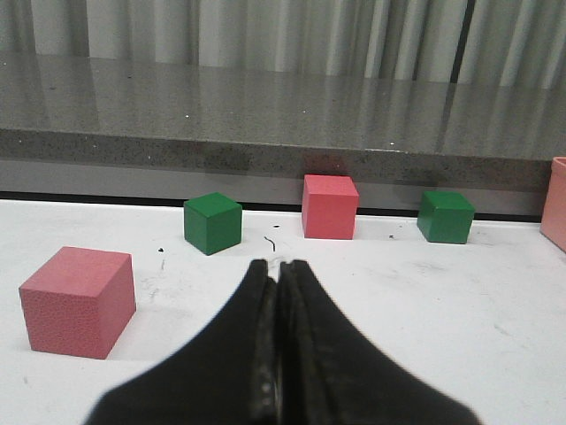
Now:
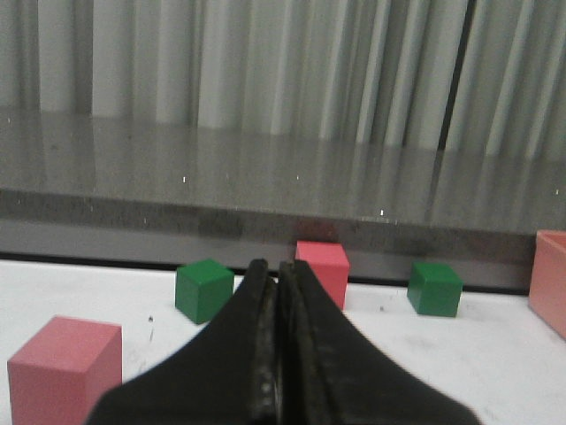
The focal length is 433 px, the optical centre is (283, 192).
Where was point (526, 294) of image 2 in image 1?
[539, 220]
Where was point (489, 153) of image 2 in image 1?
[503, 85]
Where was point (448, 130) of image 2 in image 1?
[461, 62]
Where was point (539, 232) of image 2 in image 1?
[556, 159]
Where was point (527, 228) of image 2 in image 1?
[543, 156]
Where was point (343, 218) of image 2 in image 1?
[352, 149]
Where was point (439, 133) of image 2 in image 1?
[452, 65]
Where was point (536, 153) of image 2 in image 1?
[552, 84]
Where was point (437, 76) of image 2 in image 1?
[450, 3]
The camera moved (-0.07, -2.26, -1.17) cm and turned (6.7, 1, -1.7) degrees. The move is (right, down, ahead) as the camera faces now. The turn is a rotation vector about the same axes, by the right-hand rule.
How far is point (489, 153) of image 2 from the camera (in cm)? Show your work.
Same point in image 1: (503, 85)
Lens distortion: small
Without the rotation = (503, 85) rotated by (-6.7, -1, 1.7) degrees = (491, 144)
Parallax in y = 144 - 153 = -9 px, too small to triangulate
Estimated depth ≈ 121.6 cm
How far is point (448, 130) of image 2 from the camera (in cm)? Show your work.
Same point in image 1: (461, 62)
Lens distortion: small
Without the rotation = (461, 62) rotated by (-6.7, -1, 1.7) degrees = (451, 121)
Parallax in y = 121 - 130 = -9 px, too small to triangulate
Estimated depth ≈ 121.3 cm
